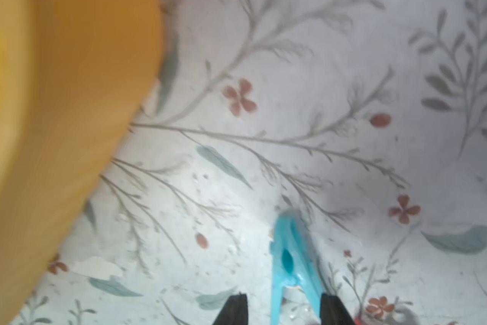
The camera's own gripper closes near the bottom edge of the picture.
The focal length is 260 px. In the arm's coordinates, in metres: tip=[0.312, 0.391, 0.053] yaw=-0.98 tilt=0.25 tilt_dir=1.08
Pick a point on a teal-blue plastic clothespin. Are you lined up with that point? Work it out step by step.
Teal-blue plastic clothespin: at (294, 271)
Where the gripper would land: (289, 272)
Error right in the picture ≈ 0.002 m
Error up in the picture ≈ 0.001 m
Picture right, in the arm's axes = (cos(yaw), sin(yaw)) = (cos(-0.98), sin(-0.98)) = (0.557, -0.830)
Picture up, in the arm's axes = (-sin(yaw), cos(yaw)) = (0.830, 0.557)
Move = error right × picture right + error up × picture up = 0.002 × (0.557, -0.830) + 0.001 × (0.830, 0.557) = (0.002, -0.001) m
New position = tip + move = (0.312, 0.391) + (0.002, -0.001) = (0.314, 0.390) m
Length of the move = √(0.002² + (-0.001)²) = 0.002 m
Lined up (within 0.02 m)? 0.002 < 0.02, so yes
